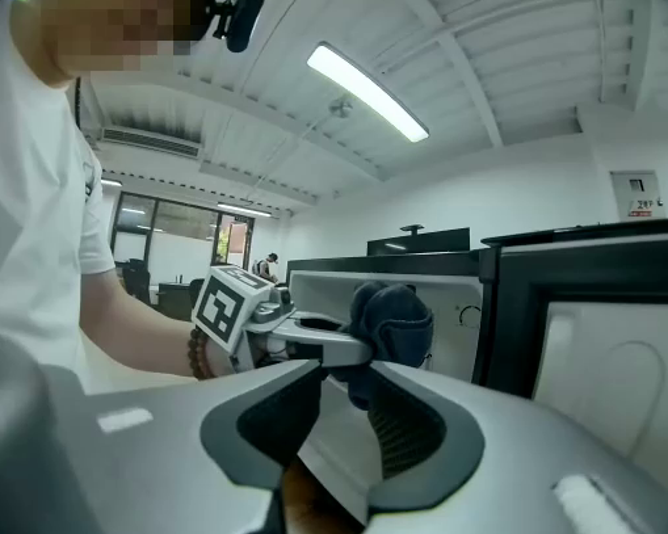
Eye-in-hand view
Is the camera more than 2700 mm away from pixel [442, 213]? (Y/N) N
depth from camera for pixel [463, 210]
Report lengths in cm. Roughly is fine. Depth: 187 cm.
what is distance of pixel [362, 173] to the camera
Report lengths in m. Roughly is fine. Maybe 2.80 m.
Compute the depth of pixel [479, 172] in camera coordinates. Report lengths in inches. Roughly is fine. About 68 in from the camera.
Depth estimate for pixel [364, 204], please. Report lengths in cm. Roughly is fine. Estimated at 316 cm.
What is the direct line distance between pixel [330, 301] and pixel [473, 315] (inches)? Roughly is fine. 12 in or so.
